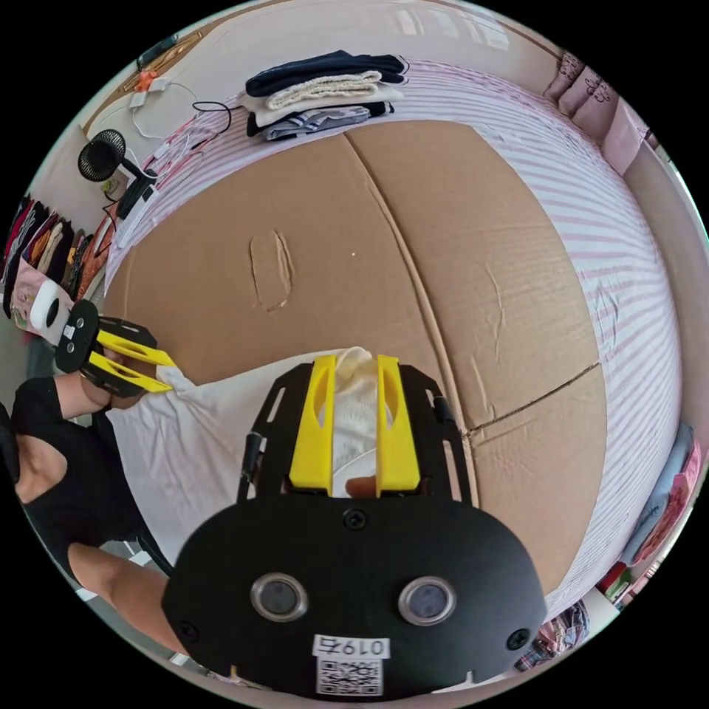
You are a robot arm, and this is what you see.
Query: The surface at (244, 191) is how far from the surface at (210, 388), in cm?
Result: ~39.3 centimeters
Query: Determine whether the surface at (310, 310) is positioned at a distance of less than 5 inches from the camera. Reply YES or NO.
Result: NO
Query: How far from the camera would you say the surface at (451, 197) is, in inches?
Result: ~10.2 inches
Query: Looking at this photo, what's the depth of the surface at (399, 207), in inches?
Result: ~10.6 inches
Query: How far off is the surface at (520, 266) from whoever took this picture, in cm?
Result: ~24.4 centimeters
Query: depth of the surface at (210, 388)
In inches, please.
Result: ~11.3 inches
